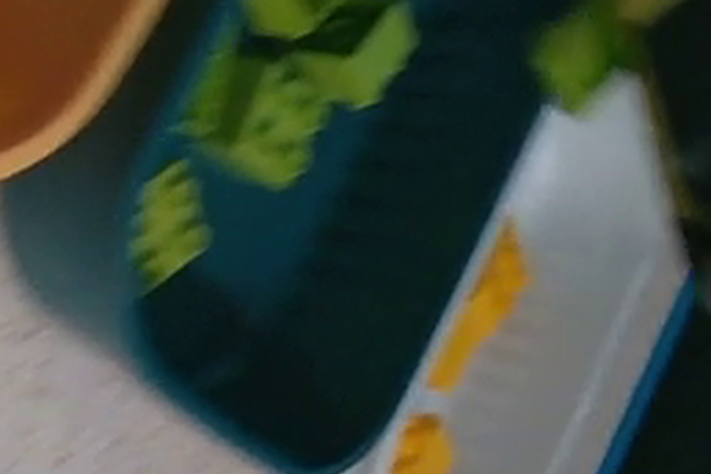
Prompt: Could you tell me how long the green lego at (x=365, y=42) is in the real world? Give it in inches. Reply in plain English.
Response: Estimated 1.6 in.

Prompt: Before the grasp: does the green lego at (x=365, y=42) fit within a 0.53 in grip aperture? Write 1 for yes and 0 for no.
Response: 0

